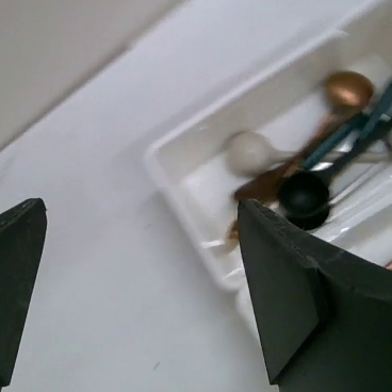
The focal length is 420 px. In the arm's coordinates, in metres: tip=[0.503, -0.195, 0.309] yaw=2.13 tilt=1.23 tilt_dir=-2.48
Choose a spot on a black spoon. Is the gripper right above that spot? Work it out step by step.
Black spoon: pixel (306, 194)
Spot straight below the gripper: (217, 260)
Offset right in the picture ≈ 0.077 m
Offset up in the picture ≈ 0.063 m
Picture right, in the arm's axes = (cos(yaw), sin(yaw)) = (cos(2.13), sin(2.13)) = (-0.531, 0.848)
Picture up, in the arm's axes = (-sin(yaw), cos(yaw)) = (-0.848, -0.531)
Move = offset right × picture right + offset up × picture up = 0.077 × (-0.531, 0.848) + 0.063 × (-0.848, -0.531) = (-0.094, 0.032) m
Target = tip + move = (0.503, -0.195) + (-0.094, 0.032) = (0.409, -0.163) m
Distance to move = √((-0.094)² + 0.032²) = 0.099 m
Lined up (within 0.02 m)? 0.099 ≥ 0.02, so no
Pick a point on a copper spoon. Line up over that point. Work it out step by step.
Copper spoon: pixel (348, 89)
Spot straight below the gripper: (217, 260)
Offset right in the picture ≈ 0.131 m
Offset up in the picture ≈ 0.168 m
Picture right, in the arm's axes = (cos(yaw), sin(yaw)) = (cos(2.13), sin(2.13)) = (-0.531, 0.848)
Picture up, in the arm's axes = (-sin(yaw), cos(yaw)) = (-0.848, -0.531)
Move = offset right × picture right + offset up × picture up = 0.131 × (-0.531, 0.848) + 0.168 × (-0.848, -0.531) = (-0.212, 0.022) m
Target = tip + move = (0.503, -0.195) + (-0.212, 0.022) = (0.291, -0.173) m
Distance to move = √((-0.212)² + 0.022²) = 0.213 m
Lined up before moving (within 0.02 m)? 0.213 ≥ 0.02, so no
